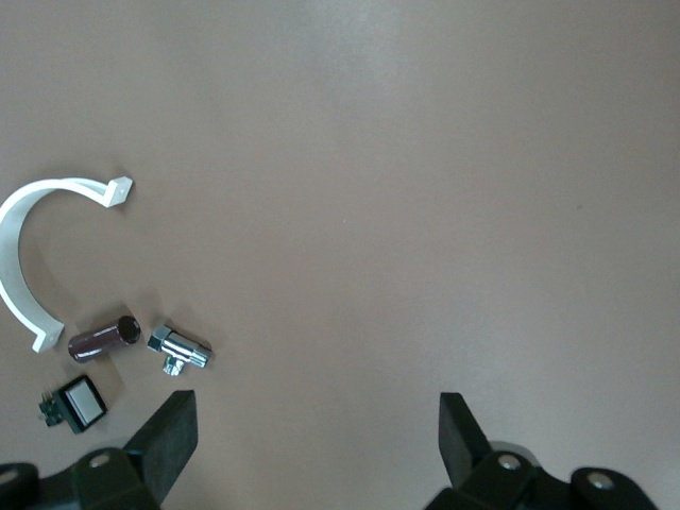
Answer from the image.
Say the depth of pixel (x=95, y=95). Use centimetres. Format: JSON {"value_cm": 37.1}
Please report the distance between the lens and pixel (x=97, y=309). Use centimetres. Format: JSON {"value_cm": 41.7}
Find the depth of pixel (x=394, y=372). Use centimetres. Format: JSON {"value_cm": 40.1}
